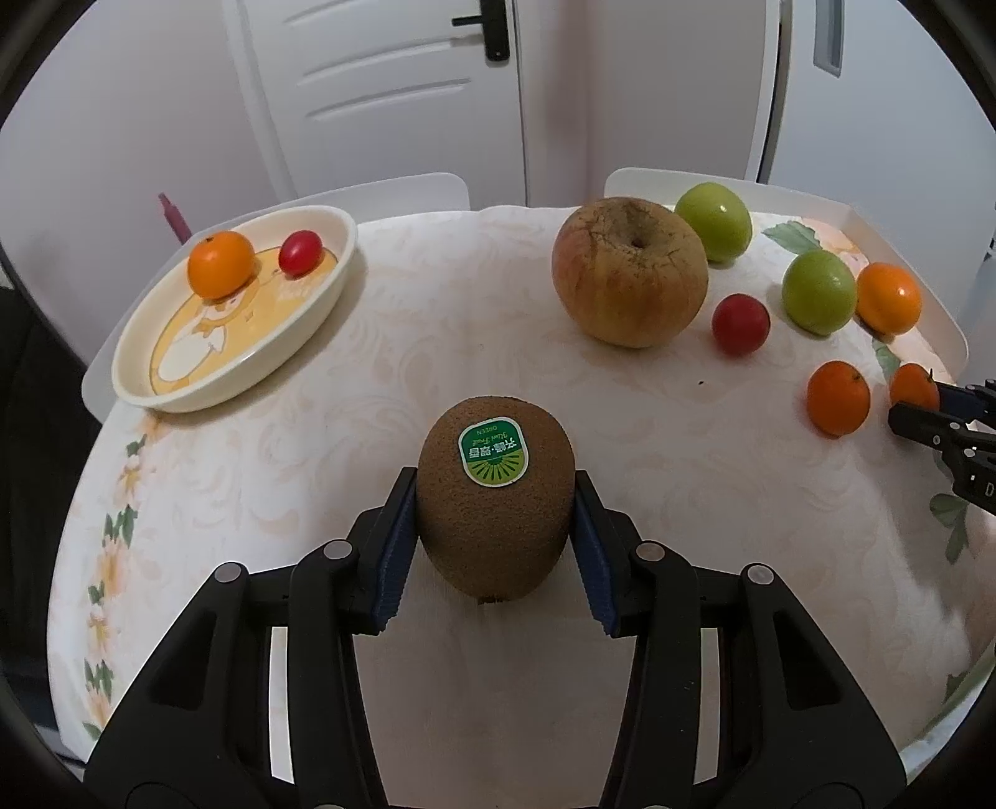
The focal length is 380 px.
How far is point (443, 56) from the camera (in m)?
0.738
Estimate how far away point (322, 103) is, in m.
0.806
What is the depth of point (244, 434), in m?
0.159
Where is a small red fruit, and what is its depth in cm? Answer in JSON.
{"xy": [741, 321], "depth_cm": 15.4}
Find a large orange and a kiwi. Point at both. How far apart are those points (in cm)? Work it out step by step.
Large orange: pixel (223, 262), depth: about 20.9 cm
Kiwi: pixel (496, 534), depth: about 9.0 cm
Offset in the image plane: about 22.5 cm
Depth offset = 20.9 - 9.0 = 11.9 cm
Straight-line distance = sqrt(offset in the image plane^2 + depth offset^2) = sqrt(22.5^2 + 11.9^2) = 25.5 cm
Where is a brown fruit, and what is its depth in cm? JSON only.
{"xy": [630, 271], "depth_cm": 13.4}
